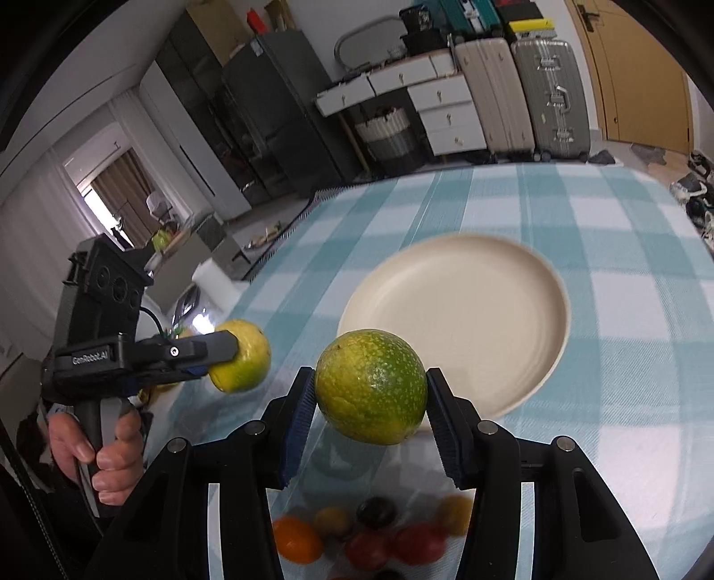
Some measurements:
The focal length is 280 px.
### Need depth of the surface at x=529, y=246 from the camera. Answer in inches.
10.0in

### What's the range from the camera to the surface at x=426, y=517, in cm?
14.0cm

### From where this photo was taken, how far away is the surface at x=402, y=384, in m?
0.099m

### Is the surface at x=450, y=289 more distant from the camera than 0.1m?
yes

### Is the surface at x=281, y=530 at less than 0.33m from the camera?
yes

